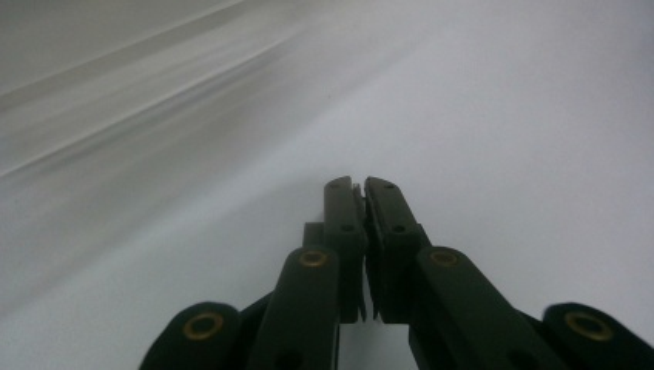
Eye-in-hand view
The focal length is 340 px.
Operator: Is it the case that point (x=16, y=202) lies farther from the camera than point (x=377, y=124)? (yes/no)
Robot: no
Operator: Which one's further back, point (x=461, y=111) or point (x=87, y=324)?
Robot: point (x=461, y=111)
Operator: From where this photo was taken, how far away is point (x=566, y=82)? A rough figure will do.
Robot: approximately 0.16m
Operator: Estimate depth: point (x=370, y=264). A rough figure will do.
Robot: approximately 0.08m
Operator: Estimate how far from the lens point (x=515, y=173) is. A rough figure will do.
Robot: approximately 0.14m
